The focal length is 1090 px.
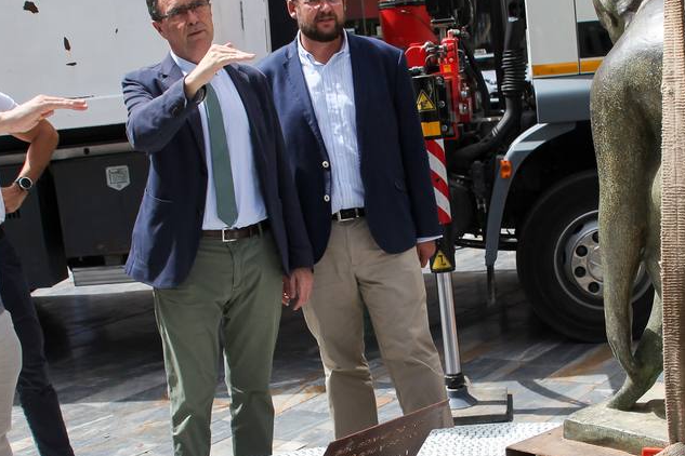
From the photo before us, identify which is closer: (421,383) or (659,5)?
(659,5)

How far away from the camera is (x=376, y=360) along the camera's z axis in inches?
238

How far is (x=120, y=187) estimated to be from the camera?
614 cm

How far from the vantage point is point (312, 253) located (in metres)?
3.65

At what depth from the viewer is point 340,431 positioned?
12.9 ft

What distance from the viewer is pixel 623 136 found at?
2071 mm

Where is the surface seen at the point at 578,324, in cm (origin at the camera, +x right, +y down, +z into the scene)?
(127, 52, 578)

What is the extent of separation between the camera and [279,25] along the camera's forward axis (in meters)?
6.81

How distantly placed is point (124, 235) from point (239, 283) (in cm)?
270

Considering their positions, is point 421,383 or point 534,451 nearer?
point 534,451

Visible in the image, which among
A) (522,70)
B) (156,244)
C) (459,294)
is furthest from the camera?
(459,294)

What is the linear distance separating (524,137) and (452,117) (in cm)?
58

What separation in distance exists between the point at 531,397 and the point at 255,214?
1.95 metres

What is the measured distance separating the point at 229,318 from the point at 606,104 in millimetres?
1895

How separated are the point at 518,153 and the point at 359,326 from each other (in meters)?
2.03

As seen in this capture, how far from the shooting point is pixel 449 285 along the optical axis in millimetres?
4858

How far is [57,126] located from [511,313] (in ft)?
9.33

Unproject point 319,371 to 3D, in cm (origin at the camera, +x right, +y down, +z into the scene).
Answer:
(-12, 77, 587)

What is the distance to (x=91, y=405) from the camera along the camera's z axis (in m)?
5.57

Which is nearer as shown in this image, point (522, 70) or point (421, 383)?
point (421, 383)

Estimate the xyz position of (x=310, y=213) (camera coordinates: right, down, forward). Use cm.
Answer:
(-11, -5, 371)

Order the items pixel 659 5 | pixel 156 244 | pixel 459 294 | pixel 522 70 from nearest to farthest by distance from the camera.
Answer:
pixel 659 5 < pixel 156 244 < pixel 522 70 < pixel 459 294

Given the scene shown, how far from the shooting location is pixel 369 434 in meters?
2.76
